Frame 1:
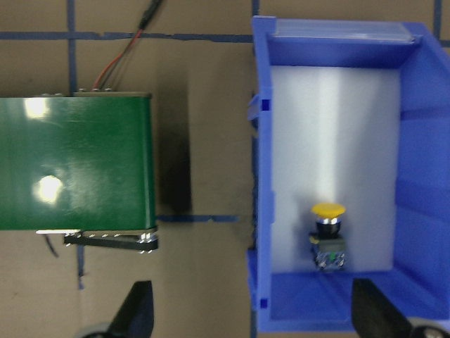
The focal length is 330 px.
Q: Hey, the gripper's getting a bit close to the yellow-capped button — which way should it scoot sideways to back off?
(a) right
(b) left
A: b
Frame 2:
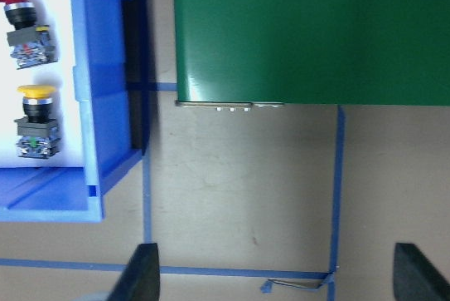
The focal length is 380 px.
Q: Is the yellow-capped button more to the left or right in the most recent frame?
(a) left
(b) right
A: a
